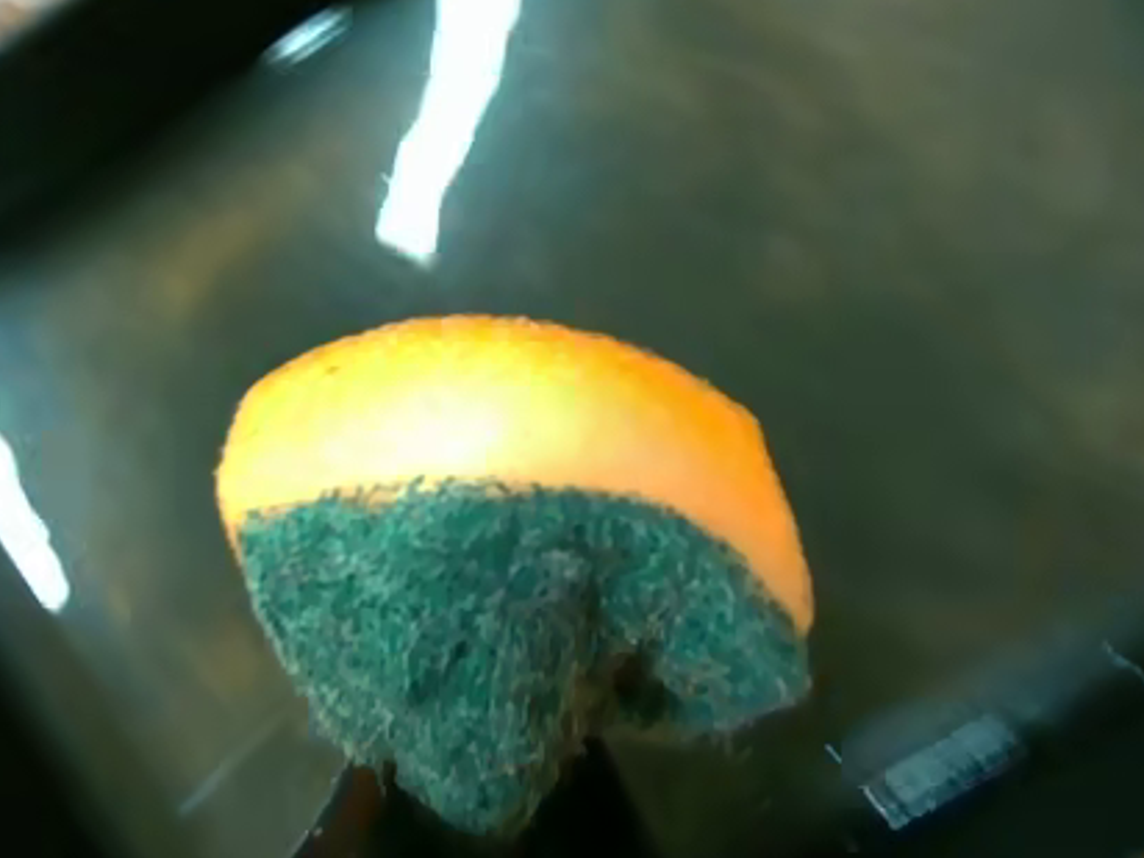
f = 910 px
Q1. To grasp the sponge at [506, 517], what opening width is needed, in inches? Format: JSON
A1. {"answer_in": 2.0}

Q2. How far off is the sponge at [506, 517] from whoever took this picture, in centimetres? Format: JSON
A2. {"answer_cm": 7.2}

